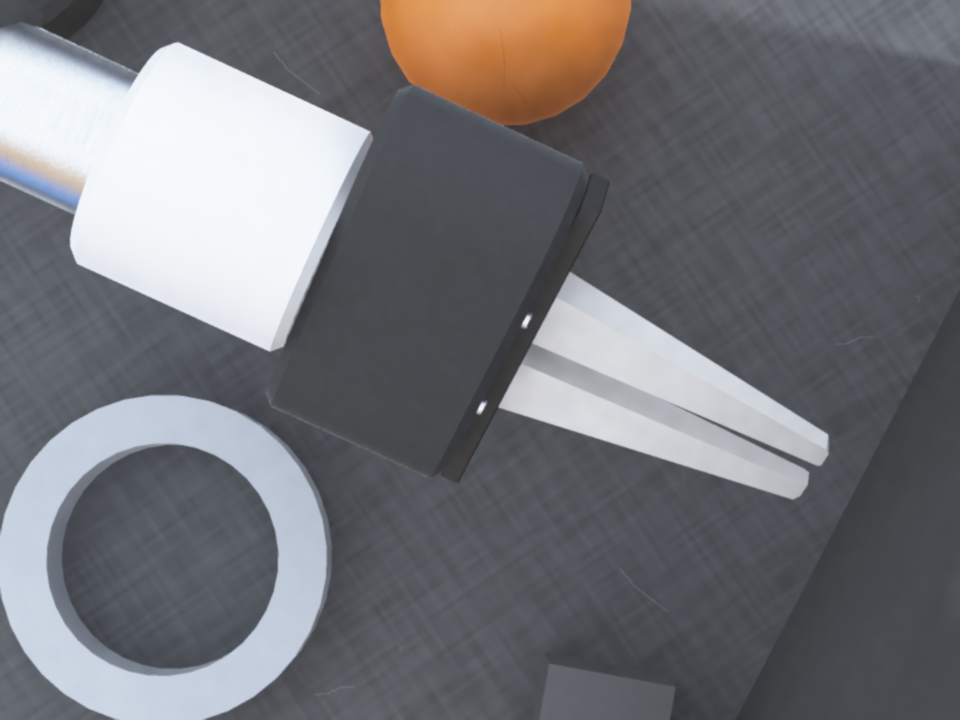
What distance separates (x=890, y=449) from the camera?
0.633 m

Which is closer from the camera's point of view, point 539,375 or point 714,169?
point 539,375

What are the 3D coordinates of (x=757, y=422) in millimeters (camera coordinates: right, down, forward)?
(80, 18, 557)

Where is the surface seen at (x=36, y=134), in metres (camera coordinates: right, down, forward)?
(-0.123, -0.063, 0.532)

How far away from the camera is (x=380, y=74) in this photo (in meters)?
0.663

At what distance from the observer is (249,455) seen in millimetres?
631

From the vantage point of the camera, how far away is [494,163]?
520 millimetres

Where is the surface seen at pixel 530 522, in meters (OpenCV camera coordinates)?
(0.017, 0.055, 0.654)

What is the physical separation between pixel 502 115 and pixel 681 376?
117mm

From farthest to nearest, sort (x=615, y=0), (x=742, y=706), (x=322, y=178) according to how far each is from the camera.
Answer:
(x=742, y=706) → (x=615, y=0) → (x=322, y=178)

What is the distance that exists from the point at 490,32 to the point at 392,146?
91 millimetres

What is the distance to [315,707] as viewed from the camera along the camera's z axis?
65.0cm

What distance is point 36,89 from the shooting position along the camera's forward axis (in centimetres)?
53.2

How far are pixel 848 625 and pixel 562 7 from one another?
0.206m

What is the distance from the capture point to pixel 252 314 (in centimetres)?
53.5

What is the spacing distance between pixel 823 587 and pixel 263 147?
0.237 m

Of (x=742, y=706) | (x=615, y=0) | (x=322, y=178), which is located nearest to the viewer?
(x=322, y=178)

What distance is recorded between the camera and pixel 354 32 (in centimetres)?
66.4

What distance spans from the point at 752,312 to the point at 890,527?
0.366 ft

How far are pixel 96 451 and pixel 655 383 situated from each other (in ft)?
0.636

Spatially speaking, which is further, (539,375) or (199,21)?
(199,21)

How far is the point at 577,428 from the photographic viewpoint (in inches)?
22.38
